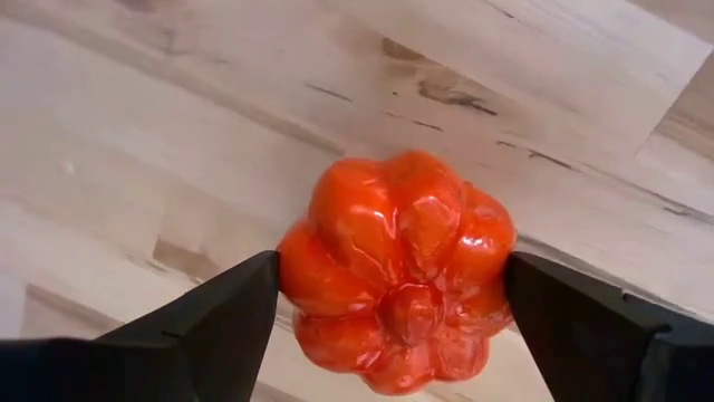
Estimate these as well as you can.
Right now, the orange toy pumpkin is 1.1 centimeters from the gripper tips.
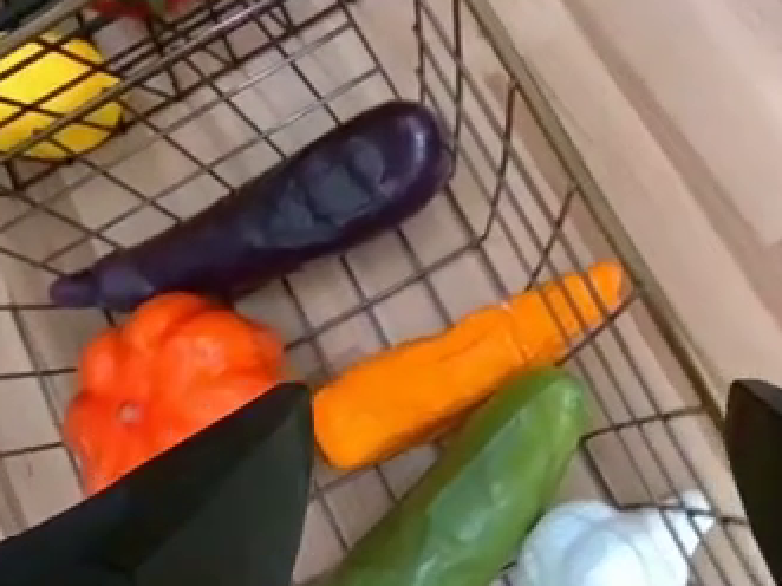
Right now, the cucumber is 15.9 centimeters from the gripper tips.
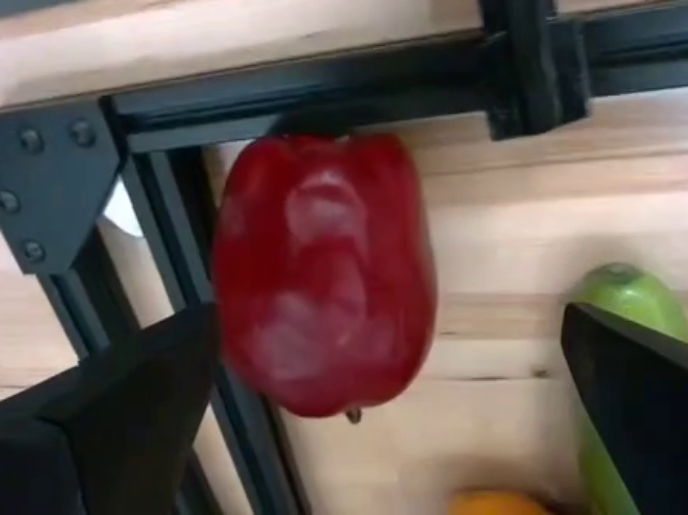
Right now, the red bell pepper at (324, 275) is 2.4 centimeters from the gripper tips.
